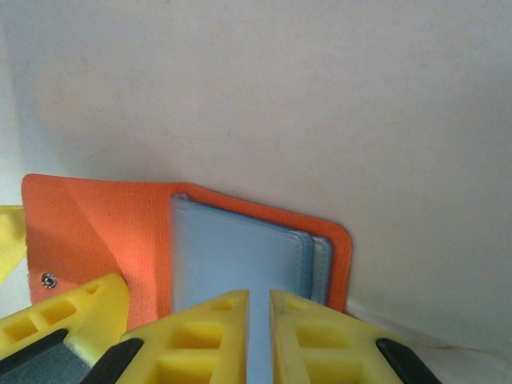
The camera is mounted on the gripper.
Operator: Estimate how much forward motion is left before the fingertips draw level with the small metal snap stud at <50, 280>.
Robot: 4.9 centimetres
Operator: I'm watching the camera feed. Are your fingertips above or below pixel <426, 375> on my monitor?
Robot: above
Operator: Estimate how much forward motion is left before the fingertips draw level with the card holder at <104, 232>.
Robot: 4.7 centimetres
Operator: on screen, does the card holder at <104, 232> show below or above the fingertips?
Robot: above
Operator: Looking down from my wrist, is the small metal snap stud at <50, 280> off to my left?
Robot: yes
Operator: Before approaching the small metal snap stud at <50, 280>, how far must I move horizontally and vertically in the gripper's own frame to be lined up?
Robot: 10.3 centimetres left, then 3.6 centimetres down
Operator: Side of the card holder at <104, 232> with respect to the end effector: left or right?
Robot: left
